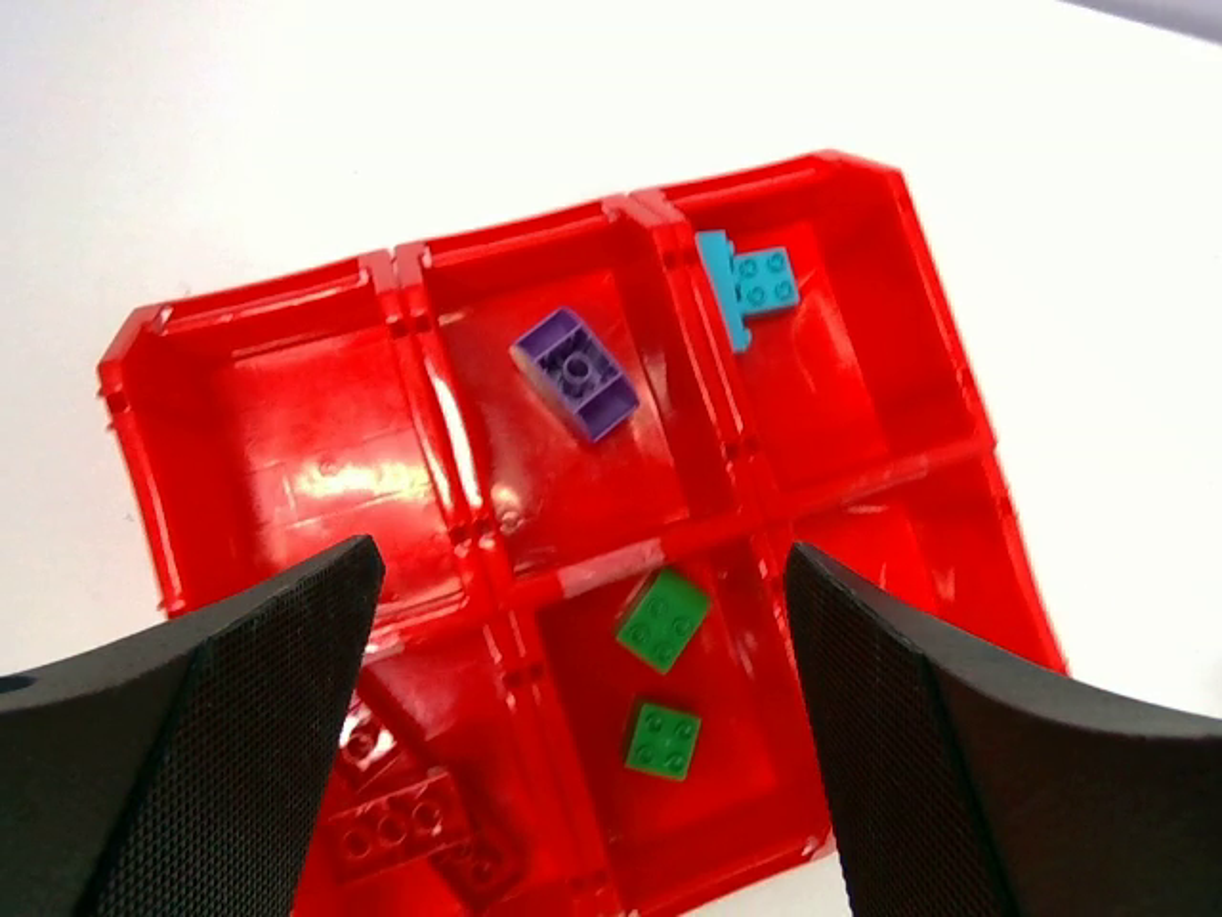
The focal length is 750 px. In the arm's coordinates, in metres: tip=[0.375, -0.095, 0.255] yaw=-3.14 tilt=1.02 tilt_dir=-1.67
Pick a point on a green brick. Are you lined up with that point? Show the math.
Green brick: pixel (663, 621)
Going straight down, the gripper lands at: (521, 554)
Gap right in the image ≈ 0.071 m
Gap up in the image ≈ -0.032 m
Image right, in the arm's axes = (cos(yaw), sin(yaw)) = (cos(-3.14), sin(-3.14)) = (-1.000, -0.002)
Image up, in the arm's axes = (-sin(yaw), cos(yaw)) = (0.002, -1.000)
Move = gap right × image right + gap up × image up = 0.071 × (-1.000, -0.002) + (-0.032) × (0.002, -1.000) = (-0.071, 0.032) m
Goal = tip + move = (0.375, -0.095) + (-0.071, 0.032) = (0.304, -0.063) m
Length of the move = √((-0.071)² + 0.032²) = 0.078 m
Lined up (within 0.02 m)? 0.078 ≥ 0.02, so no
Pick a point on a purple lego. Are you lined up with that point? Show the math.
Purple lego: pixel (562, 358)
Going straight down, the gripper lands at: (521, 554)
Gap right in the image ≈ 0.015 m
Gap up in the image ≈ 0.095 m
Image right, in the arm's axes = (cos(yaw), sin(yaw)) = (cos(-3.14), sin(-3.14)) = (-1.000, -0.002)
Image up, in the arm's axes = (-sin(yaw), cos(yaw)) = (0.002, -1.000)
Move = gap right × image right + gap up × image up = 0.015 × (-1.000, -0.002) + 0.095 × (0.002, -1.000) = (-0.015, -0.095) m
Goal = tip + move = (0.375, -0.095) + (-0.015, -0.095) = (0.360, -0.190) m
Length of the move = √((-0.015)² + (-0.095)²) = 0.096 m
Lined up (within 0.02 m)? 0.096 ≥ 0.02, so no
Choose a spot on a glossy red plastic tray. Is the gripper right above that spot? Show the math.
Glossy red plastic tray: pixel (298, 411)
Going straight down, the gripper lands at: (521, 554)
Gap right in the image ≈ -0.113 m
Gap up in the image ≈ 0.069 m
Image right, in the arm's axes = (cos(yaw), sin(yaw)) = (cos(-3.14), sin(-3.14)) = (-1.000, -0.002)
Image up, in the arm's axes = (-sin(yaw), cos(yaw)) = (0.002, -1.000)
Move = gap right × image right + gap up × image up = -0.113 × (-1.000, -0.002) + 0.069 × (0.002, -1.000) = (0.113, -0.069) m
Goal = tip + move = (0.375, -0.095) + (0.113, -0.069) = (0.488, -0.164) m
Length of the move = √(0.113² + (-0.069)²) = 0.132 m
Lined up (within 0.02 m)? 0.132 ≥ 0.02, so no
